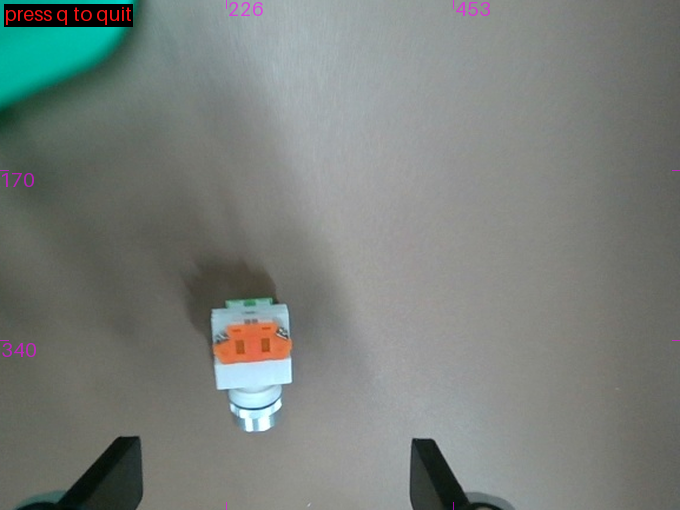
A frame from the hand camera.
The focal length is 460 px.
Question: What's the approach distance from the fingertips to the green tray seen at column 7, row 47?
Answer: The green tray seen at column 7, row 47 is 2.2 cm ahead.

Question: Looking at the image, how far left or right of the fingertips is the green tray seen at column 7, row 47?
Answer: Roughly 10.4 cm to the left.

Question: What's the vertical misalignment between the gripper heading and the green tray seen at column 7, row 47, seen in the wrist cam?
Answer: A correction of 14.8 cm up.

